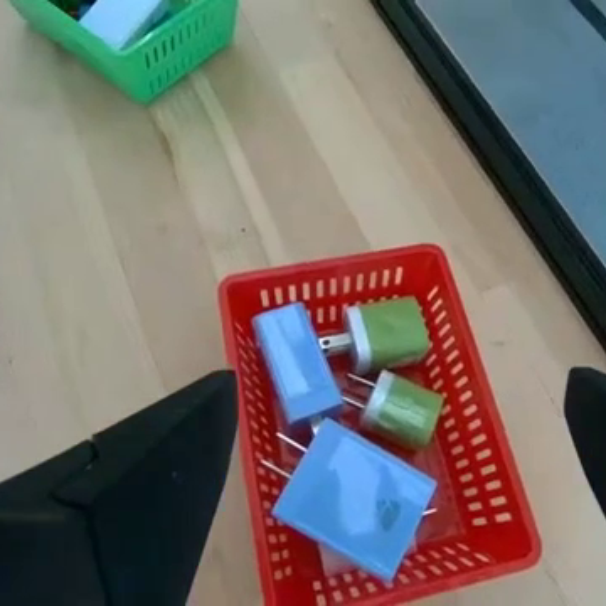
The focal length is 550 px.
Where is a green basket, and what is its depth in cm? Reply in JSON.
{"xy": [155, 61], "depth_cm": 34.5}
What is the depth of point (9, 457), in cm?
27.2
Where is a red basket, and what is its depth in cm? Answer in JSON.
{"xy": [478, 539], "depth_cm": 25.9}
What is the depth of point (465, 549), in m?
0.25
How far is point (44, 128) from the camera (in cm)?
35.6
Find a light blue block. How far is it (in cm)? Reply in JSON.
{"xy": [354, 499], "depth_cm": 22.4}
